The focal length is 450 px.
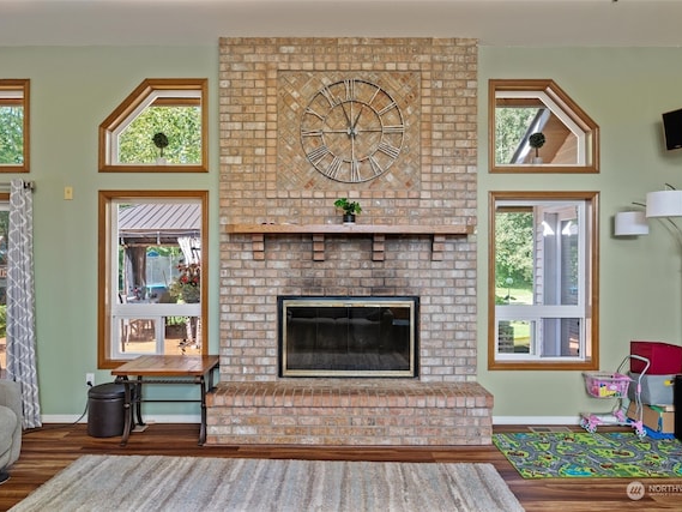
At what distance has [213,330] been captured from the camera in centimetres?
379

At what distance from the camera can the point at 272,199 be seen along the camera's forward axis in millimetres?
3691

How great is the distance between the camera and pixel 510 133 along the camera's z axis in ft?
13.0

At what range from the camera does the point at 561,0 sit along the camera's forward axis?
125 inches

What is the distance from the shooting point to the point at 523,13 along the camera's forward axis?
3334mm

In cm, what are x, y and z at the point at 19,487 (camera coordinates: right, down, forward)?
(-191, 138, 265)

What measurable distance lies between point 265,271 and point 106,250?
4.57ft

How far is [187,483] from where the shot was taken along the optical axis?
267 cm

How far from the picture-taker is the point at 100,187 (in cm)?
376

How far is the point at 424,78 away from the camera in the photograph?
12.1 feet

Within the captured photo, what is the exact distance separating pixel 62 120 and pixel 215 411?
2.73 meters

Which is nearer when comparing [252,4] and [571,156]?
[252,4]

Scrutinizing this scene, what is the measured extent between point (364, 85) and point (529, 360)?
270 centimetres

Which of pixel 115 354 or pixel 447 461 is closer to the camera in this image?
pixel 447 461

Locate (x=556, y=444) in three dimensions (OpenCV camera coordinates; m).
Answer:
(1.58, 1.38, 3.33)

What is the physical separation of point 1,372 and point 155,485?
227cm

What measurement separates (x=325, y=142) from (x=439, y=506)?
8.87 ft

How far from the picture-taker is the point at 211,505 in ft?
7.98

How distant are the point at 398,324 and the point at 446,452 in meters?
1.01

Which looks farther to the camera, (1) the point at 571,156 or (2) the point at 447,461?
(1) the point at 571,156

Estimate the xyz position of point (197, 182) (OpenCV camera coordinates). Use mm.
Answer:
(-1206, -613, 3754)
